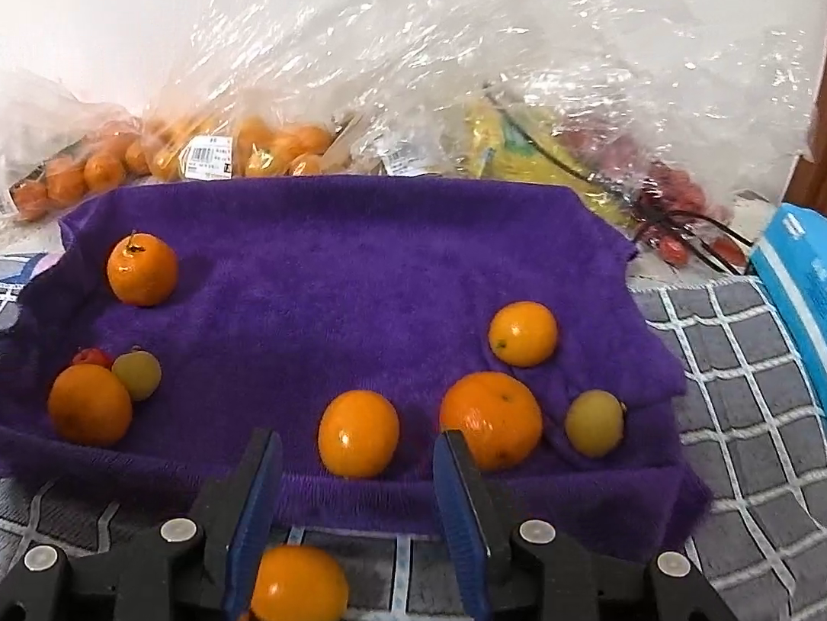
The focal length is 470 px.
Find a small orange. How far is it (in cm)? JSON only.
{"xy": [524, 332], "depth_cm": 20.8}
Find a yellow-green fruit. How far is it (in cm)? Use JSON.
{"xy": [596, 415], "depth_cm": 17.7}
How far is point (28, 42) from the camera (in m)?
0.347
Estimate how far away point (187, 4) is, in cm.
33.5
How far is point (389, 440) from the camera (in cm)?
17.7
